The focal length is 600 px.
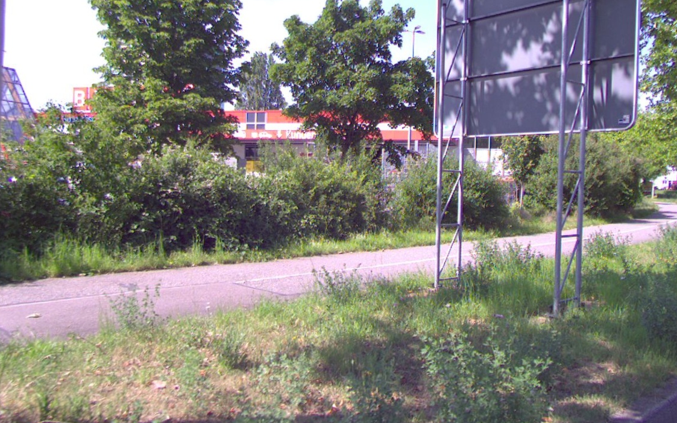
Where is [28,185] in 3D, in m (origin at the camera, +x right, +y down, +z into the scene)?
(-5.39, -0.43, 10.09)

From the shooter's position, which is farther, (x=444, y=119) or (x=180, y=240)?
(x=180, y=240)

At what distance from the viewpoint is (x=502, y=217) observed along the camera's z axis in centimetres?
2077

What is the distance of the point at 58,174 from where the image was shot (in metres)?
10.9

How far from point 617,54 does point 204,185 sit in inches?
288

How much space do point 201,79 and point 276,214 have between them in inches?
349

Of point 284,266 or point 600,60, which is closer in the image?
point 600,60

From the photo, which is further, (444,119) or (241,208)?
(241,208)

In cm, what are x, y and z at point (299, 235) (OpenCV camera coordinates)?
(-90, 52, 1382)

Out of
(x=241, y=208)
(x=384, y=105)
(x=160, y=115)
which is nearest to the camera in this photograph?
(x=241, y=208)

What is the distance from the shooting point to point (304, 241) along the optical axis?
1330cm

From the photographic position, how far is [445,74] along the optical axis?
8.18 m

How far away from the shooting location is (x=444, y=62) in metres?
8.85

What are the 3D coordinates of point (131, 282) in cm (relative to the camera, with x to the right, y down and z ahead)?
(-298, 98, 849)

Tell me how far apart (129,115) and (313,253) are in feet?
32.8

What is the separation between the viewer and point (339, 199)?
15.0 m

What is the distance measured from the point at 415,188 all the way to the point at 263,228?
6.97 m

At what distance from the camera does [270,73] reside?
23674 millimetres

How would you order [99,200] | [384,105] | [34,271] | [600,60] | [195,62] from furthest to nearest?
[384,105]
[195,62]
[99,200]
[34,271]
[600,60]

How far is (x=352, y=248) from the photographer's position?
1363 centimetres

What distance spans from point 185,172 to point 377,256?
4352mm

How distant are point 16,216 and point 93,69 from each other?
33.6ft

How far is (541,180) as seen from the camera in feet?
95.1
